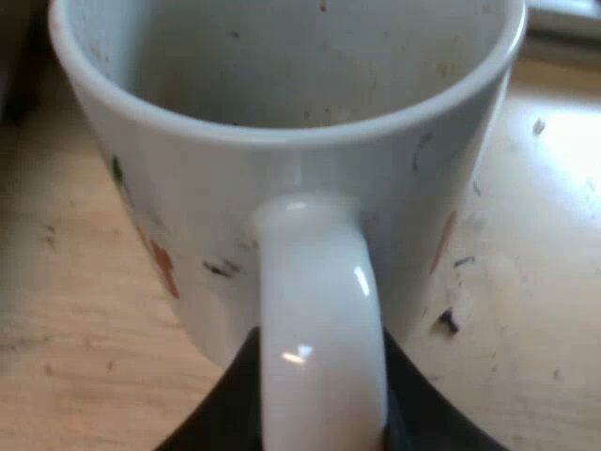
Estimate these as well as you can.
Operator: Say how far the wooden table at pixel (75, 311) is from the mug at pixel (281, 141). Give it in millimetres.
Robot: 157 mm
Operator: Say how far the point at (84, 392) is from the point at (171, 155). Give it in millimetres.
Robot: 141 mm
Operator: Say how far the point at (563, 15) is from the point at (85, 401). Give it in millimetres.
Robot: 270 mm
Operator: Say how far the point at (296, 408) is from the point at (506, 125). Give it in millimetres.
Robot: 241 mm
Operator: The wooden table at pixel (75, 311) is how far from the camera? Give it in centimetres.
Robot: 21.2 cm
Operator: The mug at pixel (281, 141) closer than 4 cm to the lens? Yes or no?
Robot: no
